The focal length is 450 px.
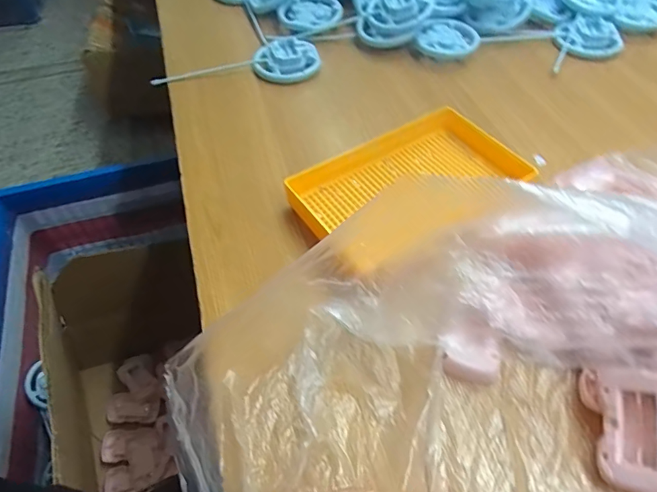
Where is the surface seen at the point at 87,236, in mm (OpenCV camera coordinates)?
(-613, -24, 1148)

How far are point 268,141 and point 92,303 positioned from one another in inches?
19.02

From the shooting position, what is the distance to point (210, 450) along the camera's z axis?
0.33 meters

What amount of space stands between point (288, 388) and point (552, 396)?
226 millimetres

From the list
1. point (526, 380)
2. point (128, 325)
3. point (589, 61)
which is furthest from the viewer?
point (128, 325)

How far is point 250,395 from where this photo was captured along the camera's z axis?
368mm

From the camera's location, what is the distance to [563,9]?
0.80m

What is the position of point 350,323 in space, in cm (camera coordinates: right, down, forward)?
(1.8, 6.6, 38.1)

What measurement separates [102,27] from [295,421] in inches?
84.48

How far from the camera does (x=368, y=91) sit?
68.8cm

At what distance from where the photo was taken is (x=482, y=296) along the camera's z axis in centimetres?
34.4

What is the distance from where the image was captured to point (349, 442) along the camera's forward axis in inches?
14.16

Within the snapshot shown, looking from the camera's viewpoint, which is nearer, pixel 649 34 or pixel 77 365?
pixel 649 34

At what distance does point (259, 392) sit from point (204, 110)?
0.40m

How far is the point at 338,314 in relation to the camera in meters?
0.39

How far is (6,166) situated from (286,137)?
5.421 feet

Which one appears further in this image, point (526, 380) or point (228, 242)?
point (228, 242)

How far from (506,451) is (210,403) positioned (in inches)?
9.28

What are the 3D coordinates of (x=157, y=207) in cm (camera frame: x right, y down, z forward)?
(-43.6, -9.9, 115.4)

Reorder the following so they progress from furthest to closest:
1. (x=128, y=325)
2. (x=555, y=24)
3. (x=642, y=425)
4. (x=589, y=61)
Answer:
(x=128, y=325)
(x=555, y=24)
(x=589, y=61)
(x=642, y=425)

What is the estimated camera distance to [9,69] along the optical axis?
7.168ft

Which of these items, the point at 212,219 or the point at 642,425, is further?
the point at 212,219

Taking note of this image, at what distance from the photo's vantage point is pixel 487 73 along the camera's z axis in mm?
723
